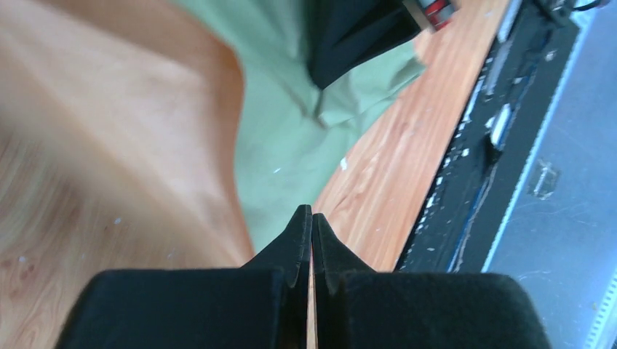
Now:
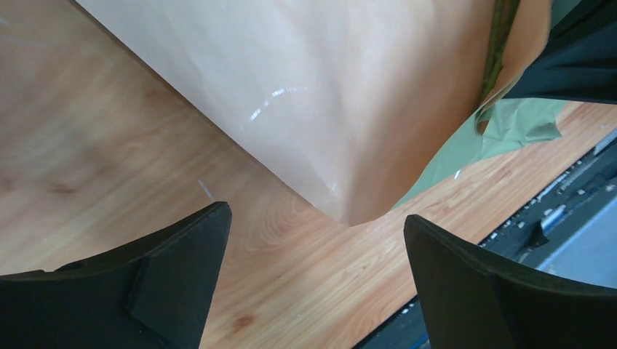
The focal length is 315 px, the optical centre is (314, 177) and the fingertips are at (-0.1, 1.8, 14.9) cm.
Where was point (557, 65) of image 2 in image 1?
[337, 42]
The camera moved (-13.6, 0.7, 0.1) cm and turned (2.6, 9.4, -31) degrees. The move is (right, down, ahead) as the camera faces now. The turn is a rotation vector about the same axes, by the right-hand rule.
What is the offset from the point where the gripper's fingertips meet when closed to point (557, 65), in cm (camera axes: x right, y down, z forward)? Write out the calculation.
Same point in image 1: (337, 42)
Lens distortion: small
With the camera's turn undone = (337, 42) rotated by (-2.6, -9.4, 31) degrees = (348, 77)
Shift in x = 348 − 557 = -209 px
Pixels from centre = 348 − 314 = 34 px
Depth = (focal length × move right − pixels from centre × move ahead) ÷ shift = (315 × (-13.6) − 34 × 0.1) ÷ (-209) = (-4284 − 3.4) ÷ (-209) = -4287.4 ÷ (-209) = 20.5 cm
Right of the camera ≈ 16.1 cm
Down from the camera ≈ -7.4 cm
Offset = (right, down, depth) − fingertips = (16.1, -7.4, 20.5) − (-0.1, 1.8, 14.9) = (16.2, -9.2, 5.6) cm
Is that point where the fingertips would close? no
